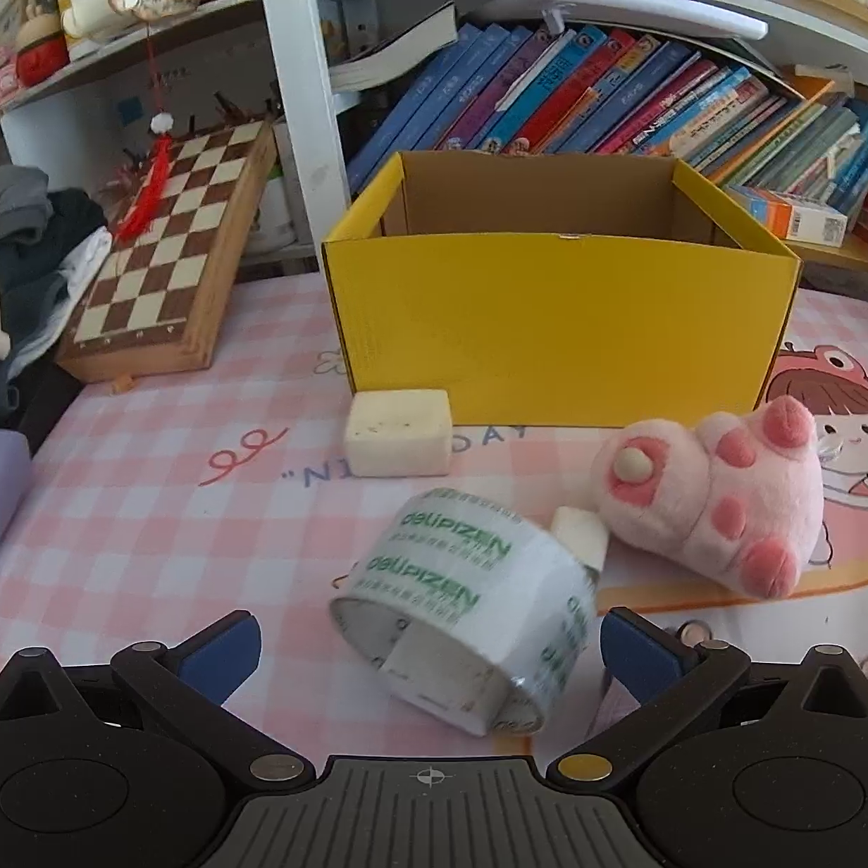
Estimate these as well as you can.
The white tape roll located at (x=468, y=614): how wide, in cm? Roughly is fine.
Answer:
roughly 7 centimeters
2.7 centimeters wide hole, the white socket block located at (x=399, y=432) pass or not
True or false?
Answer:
False.
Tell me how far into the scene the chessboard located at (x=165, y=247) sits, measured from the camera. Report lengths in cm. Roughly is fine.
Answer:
I'd say 37 centimeters.
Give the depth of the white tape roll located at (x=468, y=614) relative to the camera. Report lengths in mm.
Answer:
I'd say 136 millimeters.
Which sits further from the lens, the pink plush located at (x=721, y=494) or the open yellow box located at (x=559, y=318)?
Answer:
The open yellow box is more distant.
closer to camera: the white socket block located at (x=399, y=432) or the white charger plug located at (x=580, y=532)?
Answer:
The white charger plug is nearer the lens.
